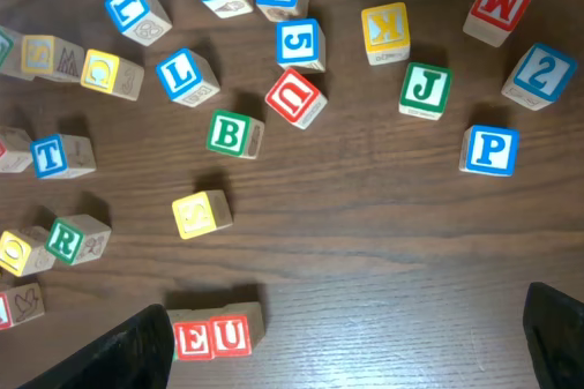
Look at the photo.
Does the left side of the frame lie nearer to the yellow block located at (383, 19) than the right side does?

No.

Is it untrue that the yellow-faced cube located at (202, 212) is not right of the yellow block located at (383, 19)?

No.

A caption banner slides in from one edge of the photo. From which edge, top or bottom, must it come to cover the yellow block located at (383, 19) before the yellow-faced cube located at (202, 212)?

Top.

